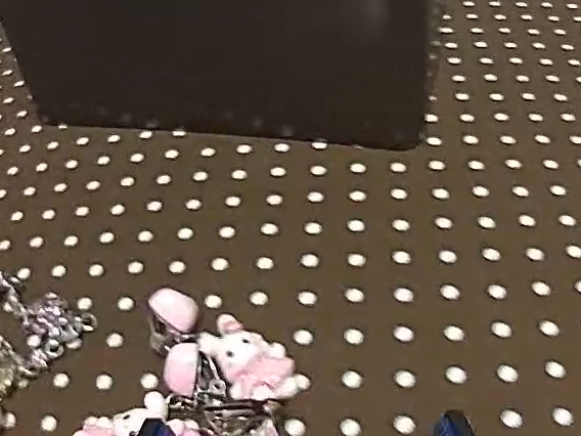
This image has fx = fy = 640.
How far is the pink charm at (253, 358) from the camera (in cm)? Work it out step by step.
True size: about 1.4 cm
Edge pixels: (226, 379), (275, 343)
Size in pixels = sqrt((275 - 226)^2 + (379 - 343)^2) = 61 px
Distance from the camera = focal length * true size / size in pixels = 640 * 1.4 / 61 = 14.7 cm
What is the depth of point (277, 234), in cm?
17.5
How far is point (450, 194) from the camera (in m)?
0.178
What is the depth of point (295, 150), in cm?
19.7
